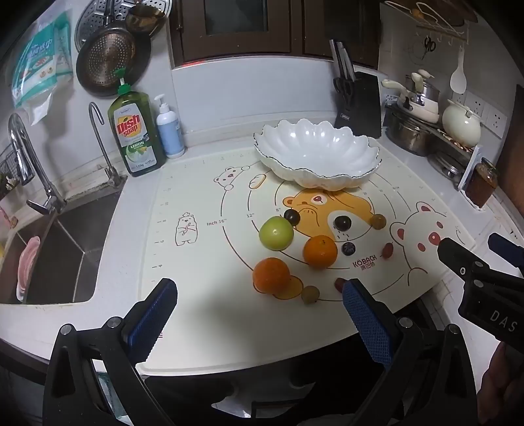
Hey, how would you shift the blueberry located at (348, 248) so it ends up where the knife block located at (359, 105) is? Use the camera's left/right, up/down and forward/back. In centimetres, please.
Answer:
right by 17.1, up by 39.3, forward by 20.6
To reach the pump bottle, does the white scalloped bowl located at (316, 154) need to go left or right, judging by the image?
Answer:
left
If the pump bottle stays put, which way does the green apple go to reach it, right or left?
Answer:
left
Is the white scalloped bowl located at (316, 154) closer to the camera or farther from it than the green apple?
Answer:
farther
From the camera's viewpoint, does the pump bottle sit closer or farther than the green apple?
Answer:
farther
would the pump bottle travel farther from the camera or closer to it on its way to the pale grape?
Answer:
closer
Assuming the white scalloped bowl located at (316, 154) stays put, should the green apple be carried down or up in the picture to reach it?
Answer:
up
